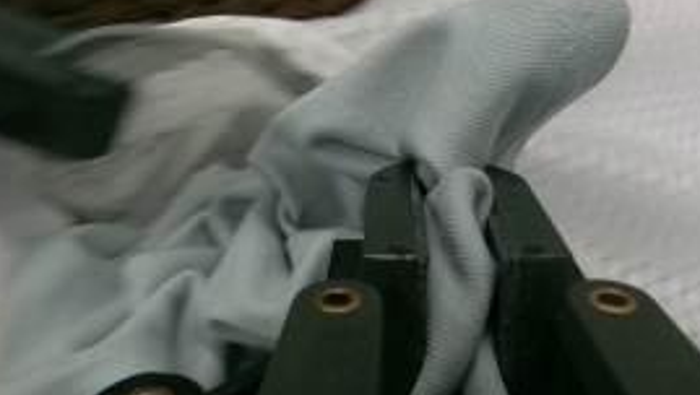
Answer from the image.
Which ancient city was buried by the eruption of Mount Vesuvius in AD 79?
Pompeii
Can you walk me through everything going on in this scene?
A black two-fingered gripper is pinching a fold of soft, pale grey-blue fabric that has a line of stitching near its edge. The rest of the cloth lies crumpled to the left, and a white textured surface shows on the right. A blurry dark object sticks in from the upper left, and there's a patch of brown at the top.
Roughly how far is the point at (404, 352) from the point at (3, 209) in the actual scene? Roughly is fine. Write numbers in words.
twenty-one centimetres
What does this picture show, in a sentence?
It shows a close-up of a black robotic gripper holding a bunched-up piece of light grey-blue cloth over a white surface.
Which would the camera see as farther away: the point at (612, 3) or the point at (3, 209)?
the point at (3, 209)
How far is the point at (404, 352) from where the picture was taken? Roughly is fine. Write numbers in words.
eight centimetres
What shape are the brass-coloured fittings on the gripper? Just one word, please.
Round
Estimate the distance between the camera and the garment near (456, 81). Roughly is fine. Write numbers in words.
nine centimetres
